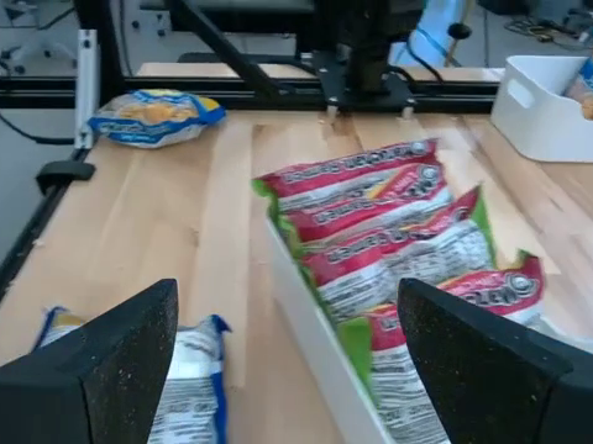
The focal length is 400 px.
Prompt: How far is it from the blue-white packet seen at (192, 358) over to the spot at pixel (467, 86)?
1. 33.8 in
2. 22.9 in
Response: 2.

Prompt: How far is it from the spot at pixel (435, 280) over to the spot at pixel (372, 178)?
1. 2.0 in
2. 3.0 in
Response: 2.

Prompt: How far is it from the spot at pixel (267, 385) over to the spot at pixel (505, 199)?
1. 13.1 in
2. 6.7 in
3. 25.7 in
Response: 1.

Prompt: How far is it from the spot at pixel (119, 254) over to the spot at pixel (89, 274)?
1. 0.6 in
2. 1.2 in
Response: 2.

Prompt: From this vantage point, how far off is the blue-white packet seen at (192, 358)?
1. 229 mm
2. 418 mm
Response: 1.

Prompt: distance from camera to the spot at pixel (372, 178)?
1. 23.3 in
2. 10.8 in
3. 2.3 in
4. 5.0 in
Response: 2.

